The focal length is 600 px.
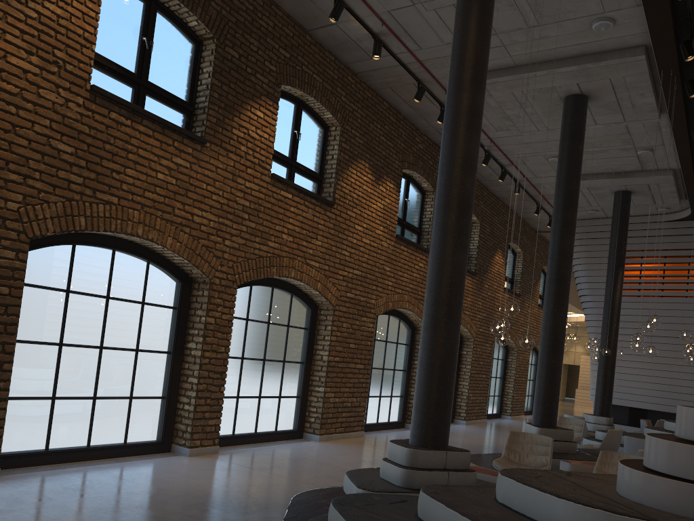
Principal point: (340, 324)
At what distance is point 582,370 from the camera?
34.9m

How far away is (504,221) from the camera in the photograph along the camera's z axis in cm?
1682

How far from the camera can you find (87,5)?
5893 mm

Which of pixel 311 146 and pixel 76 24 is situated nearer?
pixel 76 24

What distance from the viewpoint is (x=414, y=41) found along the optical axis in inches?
344

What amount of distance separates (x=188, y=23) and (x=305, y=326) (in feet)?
15.5

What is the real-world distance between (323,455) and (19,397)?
4.13 meters

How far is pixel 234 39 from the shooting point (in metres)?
7.58

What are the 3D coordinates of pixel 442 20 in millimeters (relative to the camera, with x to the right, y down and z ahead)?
(1392, -4145, 8142)

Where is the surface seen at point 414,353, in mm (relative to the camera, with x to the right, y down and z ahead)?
(1648, 617, 13243)

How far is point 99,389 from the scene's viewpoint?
22.1 feet

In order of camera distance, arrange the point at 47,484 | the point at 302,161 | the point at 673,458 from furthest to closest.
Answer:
the point at 302,161 > the point at 47,484 > the point at 673,458

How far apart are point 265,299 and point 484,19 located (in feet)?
15.9

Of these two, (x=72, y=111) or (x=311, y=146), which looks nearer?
(x=72, y=111)

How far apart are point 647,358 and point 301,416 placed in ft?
36.0

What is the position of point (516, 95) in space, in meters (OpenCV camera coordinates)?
(2.89, -3.76, 9.79)

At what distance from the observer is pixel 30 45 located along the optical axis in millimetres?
5457

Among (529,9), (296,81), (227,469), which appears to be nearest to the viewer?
(227,469)

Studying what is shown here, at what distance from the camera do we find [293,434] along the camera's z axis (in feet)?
32.0

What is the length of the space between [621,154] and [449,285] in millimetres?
8612

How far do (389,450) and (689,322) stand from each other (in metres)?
13.0

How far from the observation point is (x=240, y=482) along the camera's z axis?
21.0ft
